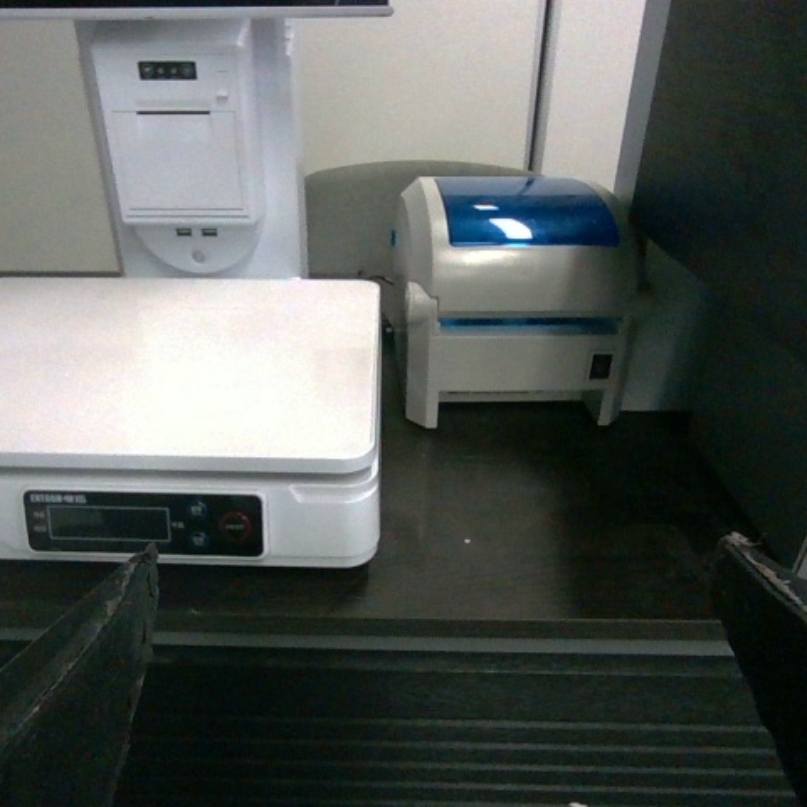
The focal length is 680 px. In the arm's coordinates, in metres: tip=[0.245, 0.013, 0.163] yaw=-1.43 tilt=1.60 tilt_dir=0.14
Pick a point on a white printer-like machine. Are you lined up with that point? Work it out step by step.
White printer-like machine: at (516, 268)
Spot straight below the gripper: below the image
Error right in the image: about 0.097 m
Error up in the image: about 0.397 m
Image right, in the arm's axes = (cos(yaw), sin(yaw)) = (cos(-1.43), sin(-1.43)) = (0.140, -0.990)
Image up, in the arm's axes = (-sin(yaw), cos(yaw)) = (0.990, 0.140)
Move = error right * image right + error up * image up = 0.097 * (0.140, -0.990) + 0.397 * (0.990, 0.140) = (0.407, -0.040) m
Target = tip + move = (0.245, 0.013) + (0.407, -0.040) = (0.652, -0.027) m
Distance to move = sqrt(0.407^2 + (-0.040)^2) = 0.409 m
Lined up (within 0.02 m)? 0.409 >= 0.02, so no
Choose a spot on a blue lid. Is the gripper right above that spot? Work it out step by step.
Blue lid: at (510, 226)
Spot straight below the gripper: below the image
Error right in the image: about 0.093 m
Error up in the image: about 0.419 m
Image right, in the arm's axes = (cos(yaw), sin(yaw)) = (cos(-1.43), sin(-1.43)) = (0.140, -0.990)
Image up, in the arm's axes = (-sin(yaw), cos(yaw)) = (0.990, 0.140)
Move = error right * image right + error up * image up = 0.093 * (0.140, -0.990) + 0.419 * (0.990, 0.140) = (0.428, -0.033) m
Target = tip + move = (0.245, 0.013) + (0.428, -0.033) = (0.673, -0.020) m
Distance to move = sqrt(0.428^2 + (-0.033)^2) = 0.429 m
Lined up (within 0.02 m)? 0.429 >= 0.02, so no
